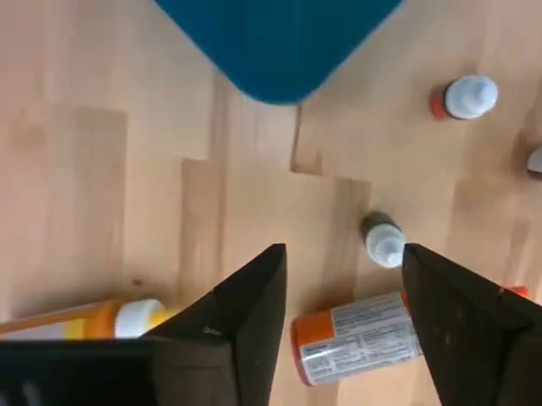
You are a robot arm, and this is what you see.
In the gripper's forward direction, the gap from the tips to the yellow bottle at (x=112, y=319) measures 56 mm.
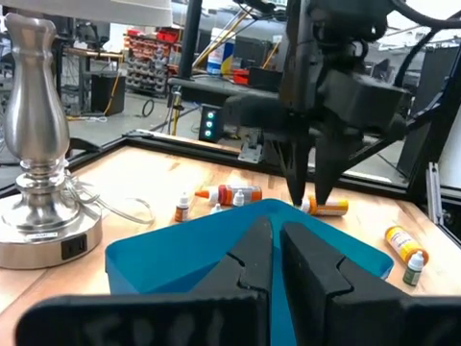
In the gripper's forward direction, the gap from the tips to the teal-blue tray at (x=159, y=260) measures 186 mm.
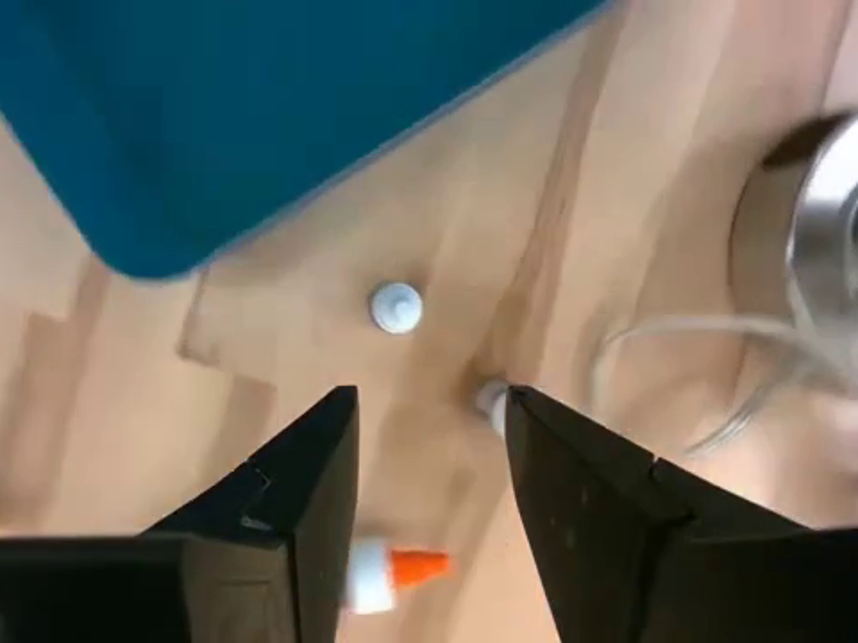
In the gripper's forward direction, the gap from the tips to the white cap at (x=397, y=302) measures 109 mm.
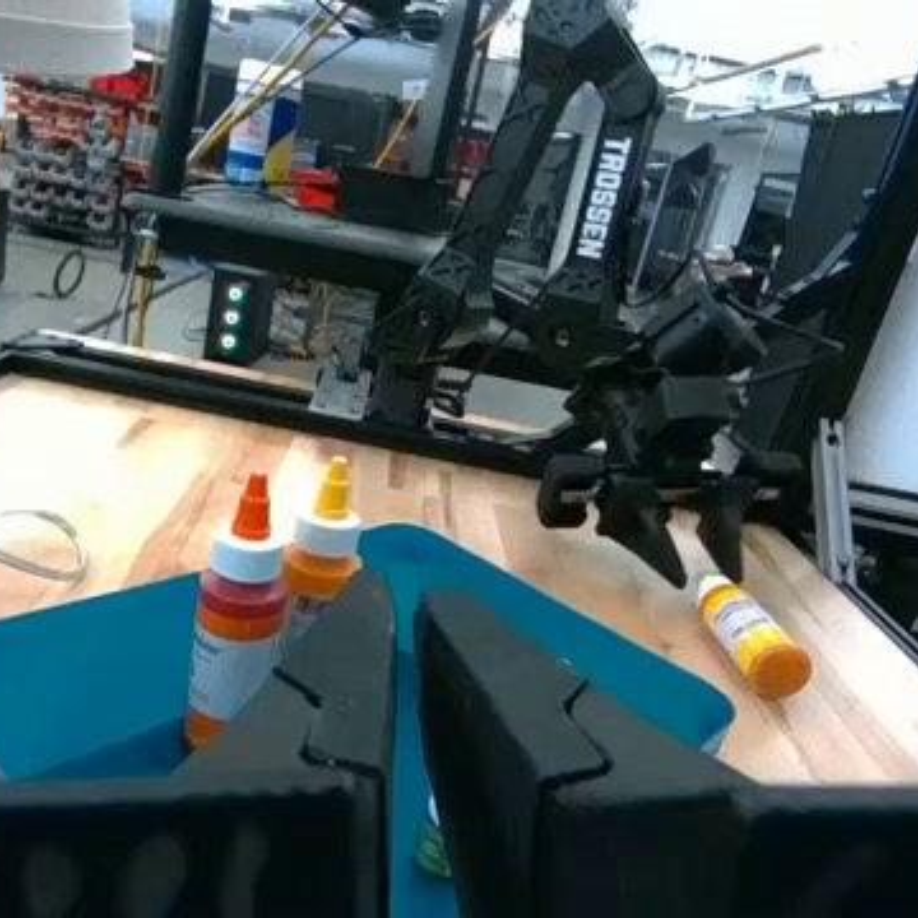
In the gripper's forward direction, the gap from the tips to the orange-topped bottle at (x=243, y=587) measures 191 mm.
